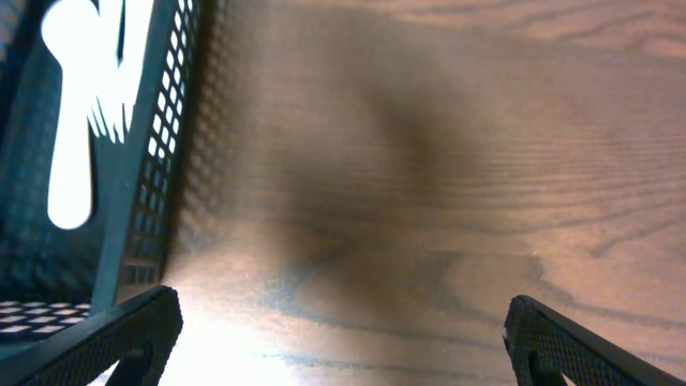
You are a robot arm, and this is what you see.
**Question:** Given 9 cm, is pixel (x=179, y=137) nearer the camera than that?
**Answer:** No.

**Question:** Determine the distance from pixel (x=195, y=191) to pixel (x=567, y=253). A rough figure will do.
**Answer:** About 26 cm, straight-line.

**Question:** Report the depth value at pixel (x=567, y=253). A rough figure will do.
**Answer:** 24 cm or so.

**Question:** Range to pixel (x=240, y=44)? A rough figure will do.
**Answer:** The depth is 25 cm.

**Question:** How far into the scene is pixel (x=195, y=191), counting from the camera? A rough figure will do.
**Answer:** Estimated at 22 cm.

